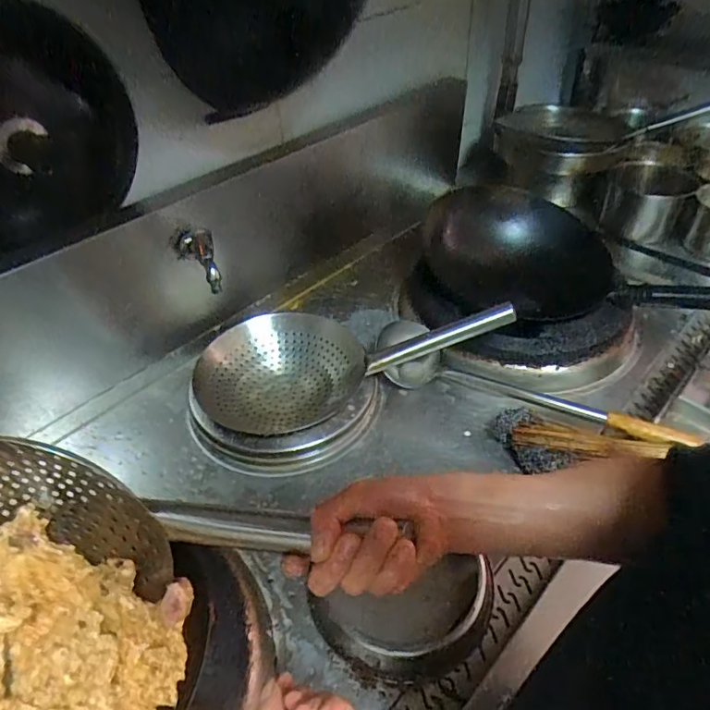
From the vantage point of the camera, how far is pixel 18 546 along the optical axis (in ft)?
1.568

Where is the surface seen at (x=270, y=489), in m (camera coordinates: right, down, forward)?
(-0.122, 0.193, 0.770)

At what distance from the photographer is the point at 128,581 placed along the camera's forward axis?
1.586 ft

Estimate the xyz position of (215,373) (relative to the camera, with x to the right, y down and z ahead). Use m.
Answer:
(-0.228, 0.031, 0.876)

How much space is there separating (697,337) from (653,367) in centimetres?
12.7

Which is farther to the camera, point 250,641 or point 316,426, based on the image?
point 316,426

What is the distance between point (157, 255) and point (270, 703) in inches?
27.10

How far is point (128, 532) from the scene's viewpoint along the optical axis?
52.2cm

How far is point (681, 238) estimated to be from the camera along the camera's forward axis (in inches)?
43.41

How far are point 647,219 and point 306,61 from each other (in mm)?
737

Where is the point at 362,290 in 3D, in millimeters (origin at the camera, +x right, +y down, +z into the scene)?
(17, -136, 1135)

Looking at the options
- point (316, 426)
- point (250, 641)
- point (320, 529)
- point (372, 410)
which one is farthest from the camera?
point (372, 410)

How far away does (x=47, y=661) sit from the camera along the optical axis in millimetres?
469

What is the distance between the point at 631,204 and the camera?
1.117 m

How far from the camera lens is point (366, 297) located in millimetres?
1139

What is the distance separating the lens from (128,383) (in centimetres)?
87.2

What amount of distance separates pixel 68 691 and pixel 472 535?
391 millimetres

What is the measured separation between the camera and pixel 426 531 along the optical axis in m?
0.375

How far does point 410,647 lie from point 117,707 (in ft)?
0.955

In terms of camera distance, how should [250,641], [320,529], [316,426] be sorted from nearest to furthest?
[320,529] < [250,641] < [316,426]

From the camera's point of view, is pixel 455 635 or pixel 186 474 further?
pixel 186 474

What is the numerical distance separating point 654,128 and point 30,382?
49.40 inches

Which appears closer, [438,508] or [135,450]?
[438,508]
